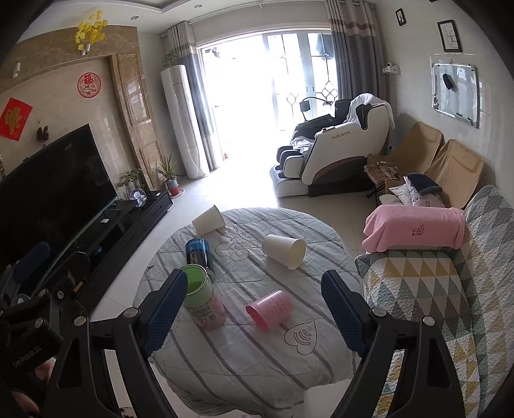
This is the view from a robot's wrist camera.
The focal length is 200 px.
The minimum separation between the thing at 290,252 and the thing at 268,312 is 3.3 inches.
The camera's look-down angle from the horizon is 34 deg.
